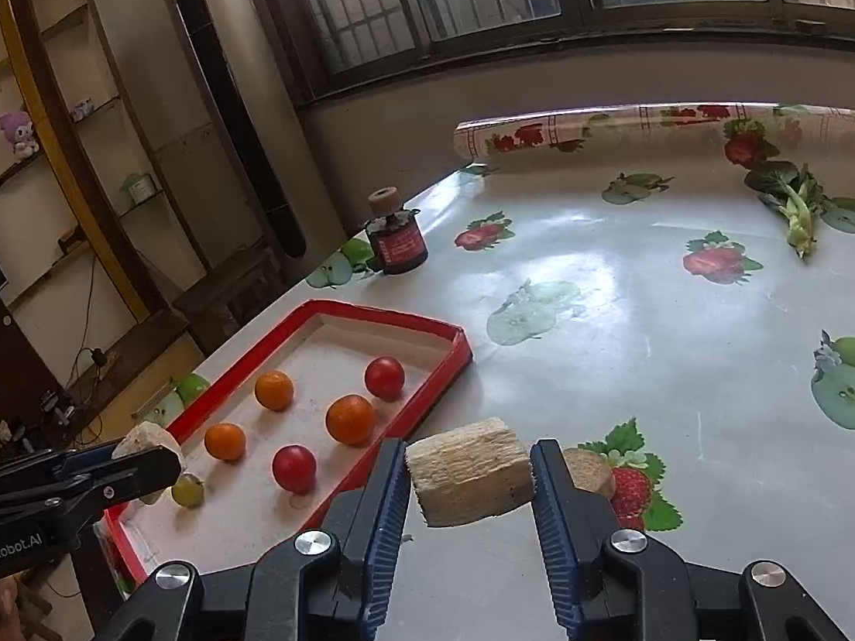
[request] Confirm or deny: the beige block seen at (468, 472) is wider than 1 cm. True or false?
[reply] true
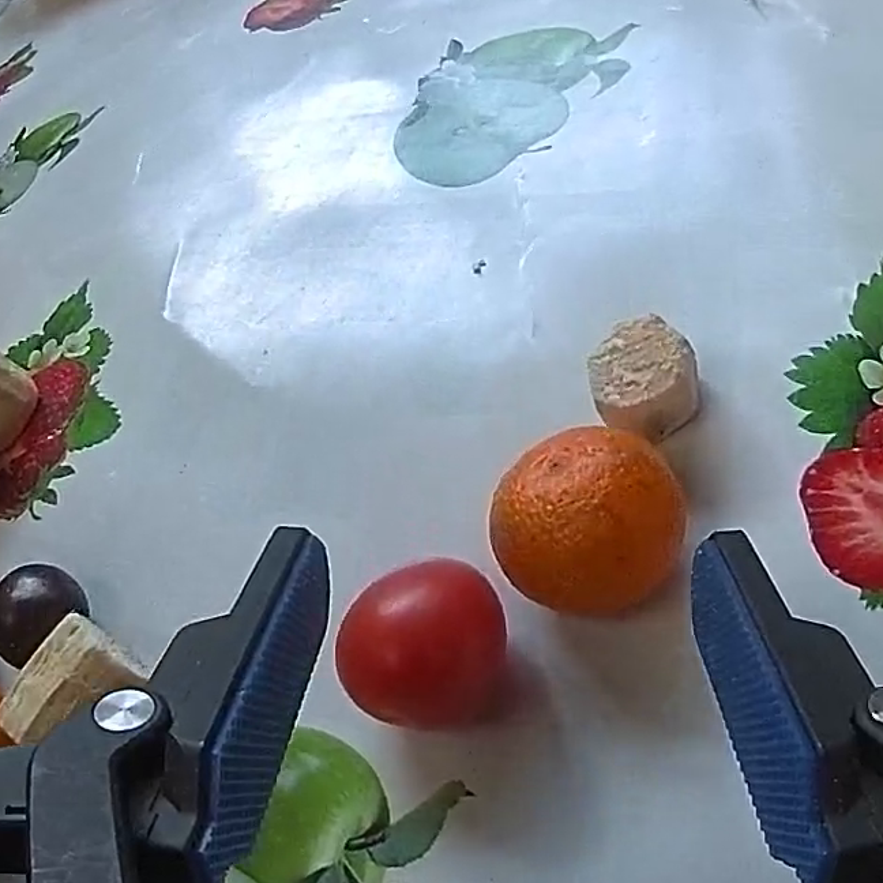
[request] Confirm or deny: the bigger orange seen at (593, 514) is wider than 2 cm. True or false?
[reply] true
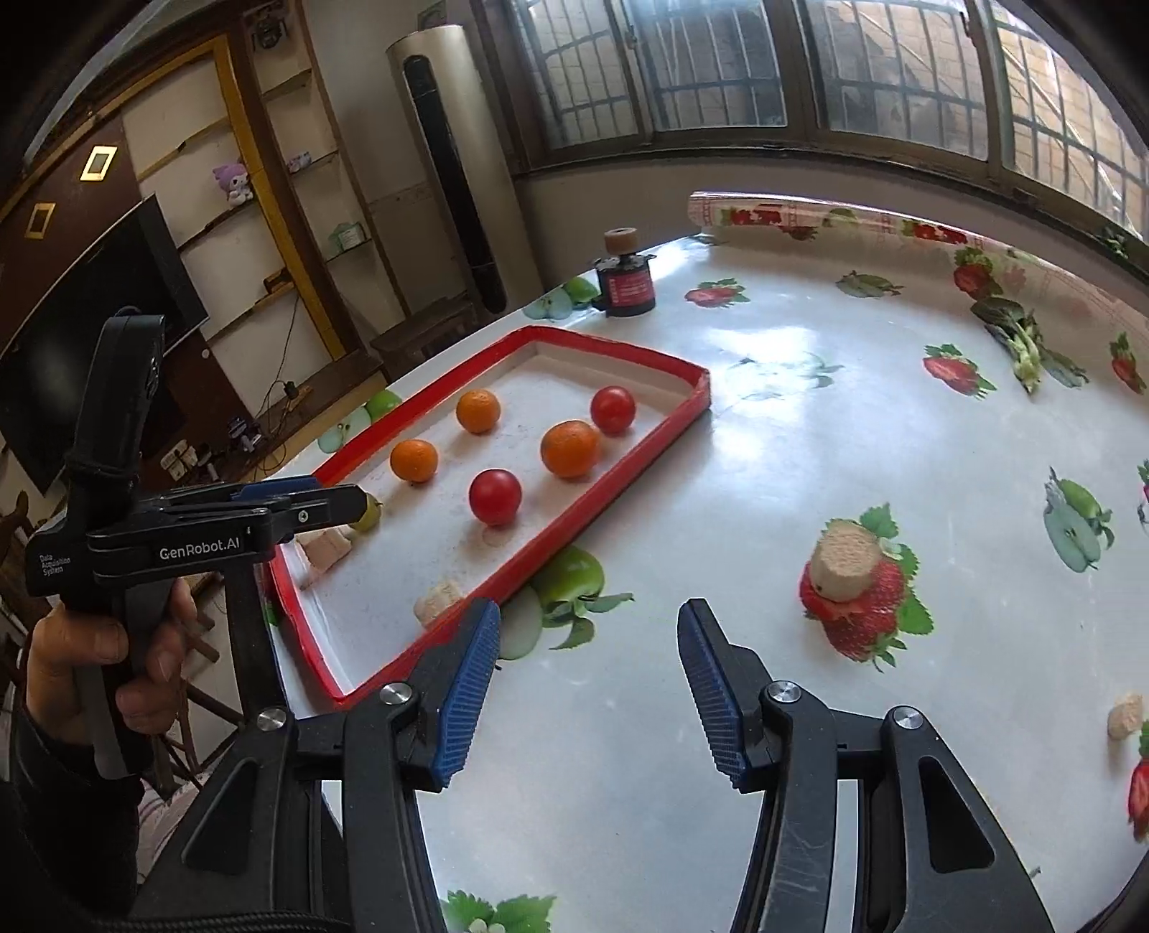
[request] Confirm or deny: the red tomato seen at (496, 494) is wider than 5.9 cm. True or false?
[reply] false
